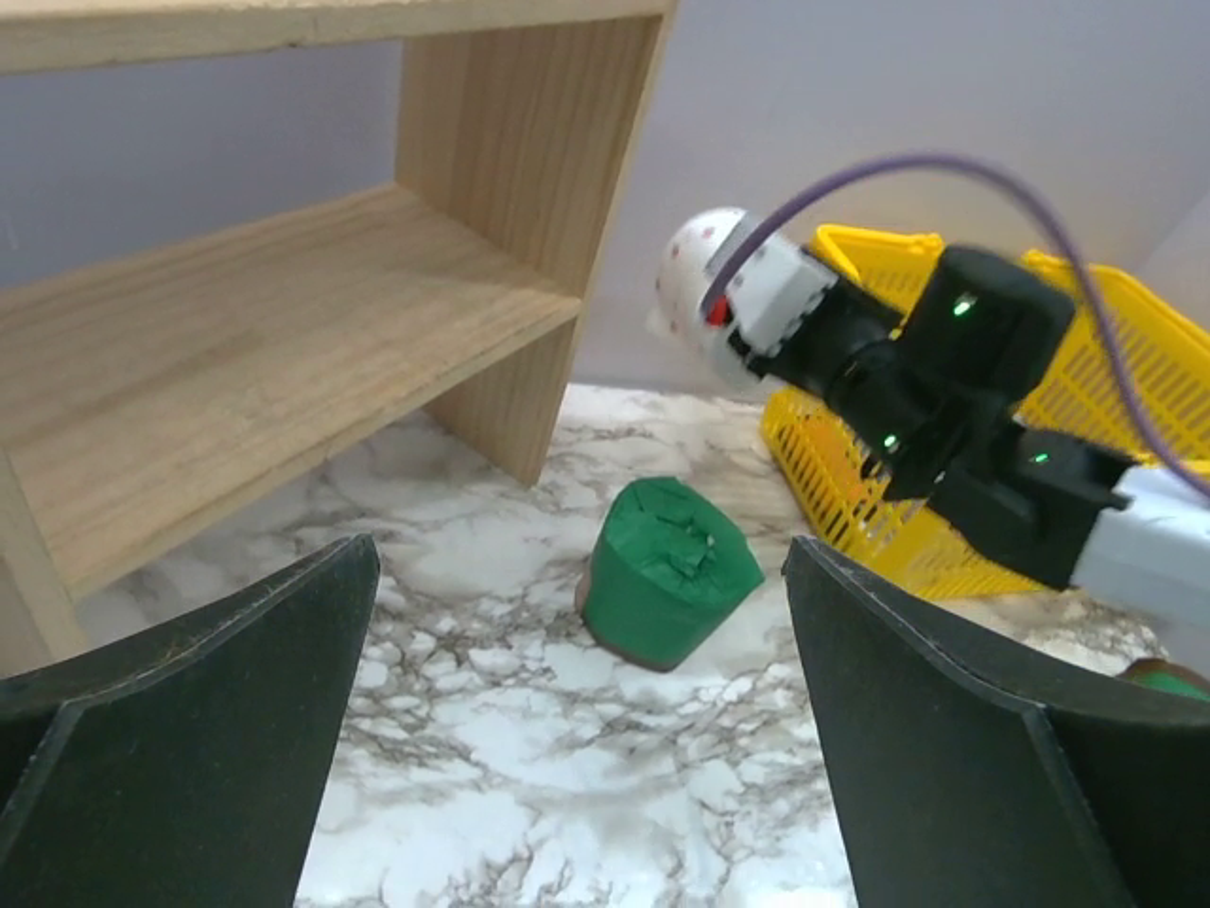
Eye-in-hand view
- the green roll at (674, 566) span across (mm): 141
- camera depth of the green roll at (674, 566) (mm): 525
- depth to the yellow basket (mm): 631
